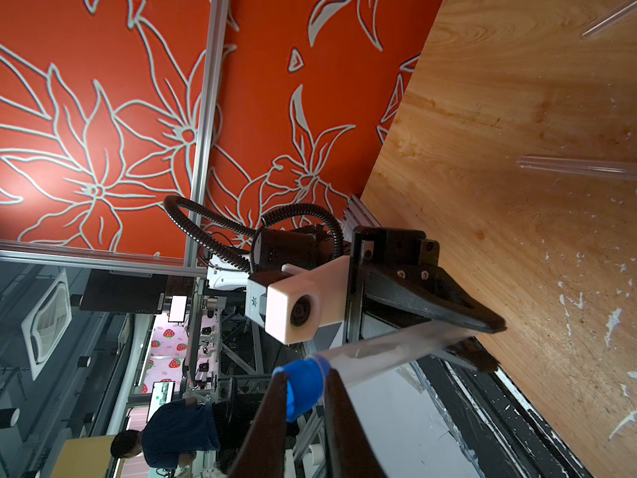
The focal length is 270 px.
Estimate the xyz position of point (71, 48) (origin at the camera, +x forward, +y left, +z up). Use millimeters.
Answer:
(461, 452, 324)

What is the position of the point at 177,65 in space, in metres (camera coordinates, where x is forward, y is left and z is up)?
(0.516, 0.282, 0.325)

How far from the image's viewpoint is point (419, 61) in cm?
59.0

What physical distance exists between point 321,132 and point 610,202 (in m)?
0.528

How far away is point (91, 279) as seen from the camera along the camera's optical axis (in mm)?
742

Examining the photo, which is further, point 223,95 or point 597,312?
point 223,95

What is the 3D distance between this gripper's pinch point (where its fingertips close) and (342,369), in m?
0.015

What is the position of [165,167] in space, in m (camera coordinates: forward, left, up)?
(0.606, 0.357, 0.155)

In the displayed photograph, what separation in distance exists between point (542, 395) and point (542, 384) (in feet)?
0.039

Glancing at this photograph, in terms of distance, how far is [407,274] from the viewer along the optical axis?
0.591 feet

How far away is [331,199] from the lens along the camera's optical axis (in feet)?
2.543

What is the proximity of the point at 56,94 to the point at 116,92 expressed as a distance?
10.4 cm

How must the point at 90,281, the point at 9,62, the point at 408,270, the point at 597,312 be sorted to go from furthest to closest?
the point at 90,281 > the point at 9,62 > the point at 597,312 > the point at 408,270

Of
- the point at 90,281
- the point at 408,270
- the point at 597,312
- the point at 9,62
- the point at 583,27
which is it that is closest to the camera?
the point at 408,270

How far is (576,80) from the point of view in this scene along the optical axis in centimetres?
33.0

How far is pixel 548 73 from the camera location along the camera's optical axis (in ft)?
1.177

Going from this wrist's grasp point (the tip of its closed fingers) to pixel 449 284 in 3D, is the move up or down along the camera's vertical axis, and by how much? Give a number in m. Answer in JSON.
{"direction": "up", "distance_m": 0.022}

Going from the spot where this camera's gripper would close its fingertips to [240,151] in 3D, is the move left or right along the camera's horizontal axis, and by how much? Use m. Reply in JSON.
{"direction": "left", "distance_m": 0.187}

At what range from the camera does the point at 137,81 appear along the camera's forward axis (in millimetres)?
511

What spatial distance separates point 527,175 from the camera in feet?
1.208

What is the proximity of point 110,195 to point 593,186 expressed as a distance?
0.846 m

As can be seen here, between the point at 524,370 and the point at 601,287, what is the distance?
123 millimetres

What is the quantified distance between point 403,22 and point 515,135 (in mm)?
386

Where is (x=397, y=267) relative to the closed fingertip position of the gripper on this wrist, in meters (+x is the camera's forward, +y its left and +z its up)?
(0.090, -0.057, 0.031)

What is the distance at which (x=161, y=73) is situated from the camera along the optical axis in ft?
1.693

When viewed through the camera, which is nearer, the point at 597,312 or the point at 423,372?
the point at 597,312

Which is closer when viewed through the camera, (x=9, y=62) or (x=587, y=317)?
(x=587, y=317)
